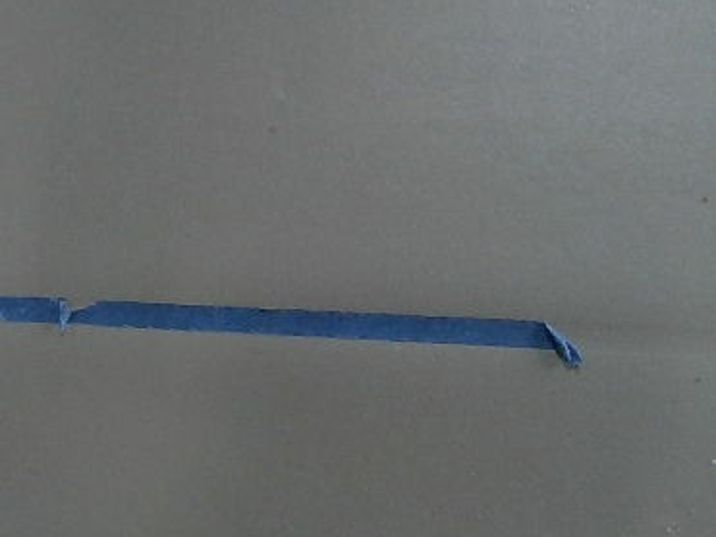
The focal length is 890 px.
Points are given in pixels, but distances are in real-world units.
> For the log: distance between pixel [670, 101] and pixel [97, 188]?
~22.0cm
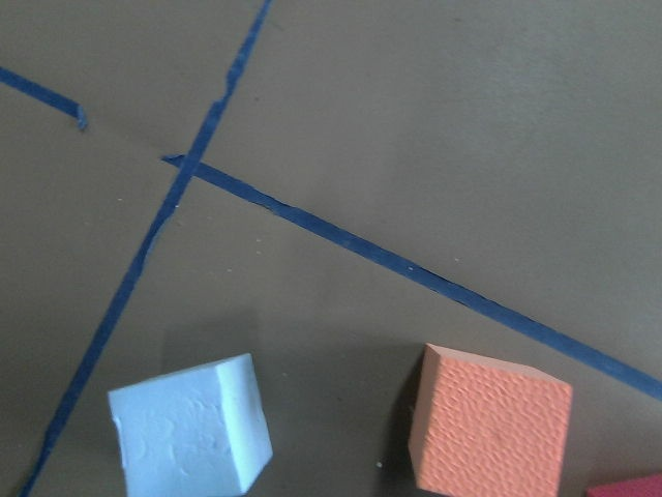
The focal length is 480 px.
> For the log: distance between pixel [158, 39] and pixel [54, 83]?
~7.9cm
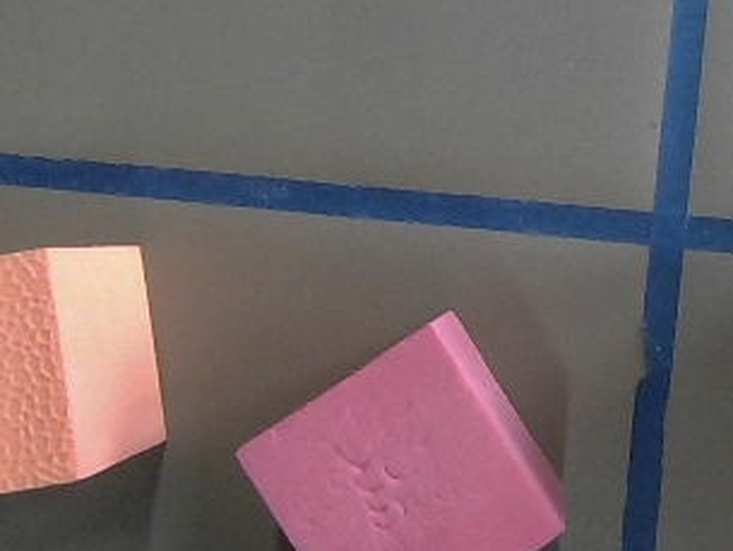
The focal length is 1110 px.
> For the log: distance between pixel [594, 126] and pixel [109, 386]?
~15.8cm
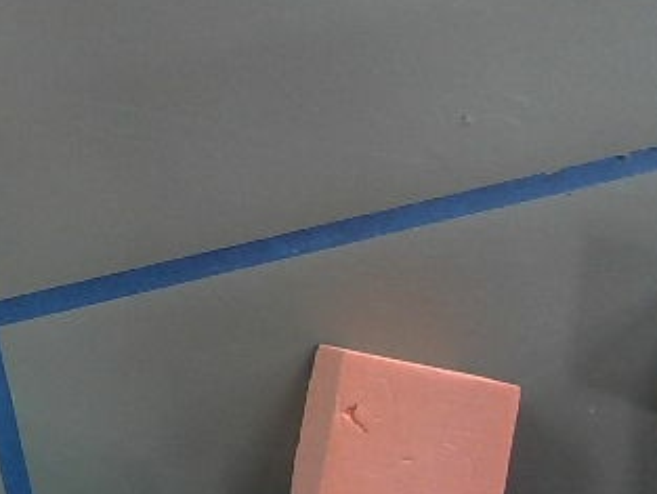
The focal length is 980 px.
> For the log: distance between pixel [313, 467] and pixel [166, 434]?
~6.6cm
